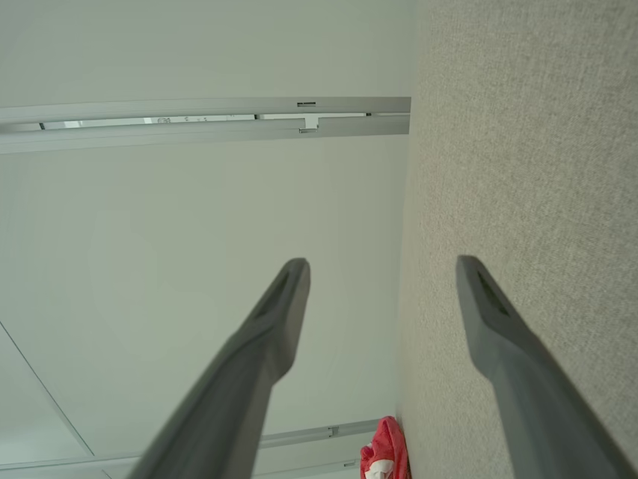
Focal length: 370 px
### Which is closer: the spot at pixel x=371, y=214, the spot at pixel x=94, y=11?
The spot at pixel x=94, y=11, it seems.

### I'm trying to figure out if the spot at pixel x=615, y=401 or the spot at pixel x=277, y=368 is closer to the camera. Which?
Should be the spot at pixel x=277, y=368.

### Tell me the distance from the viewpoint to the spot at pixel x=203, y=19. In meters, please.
0.660 m, roughly.

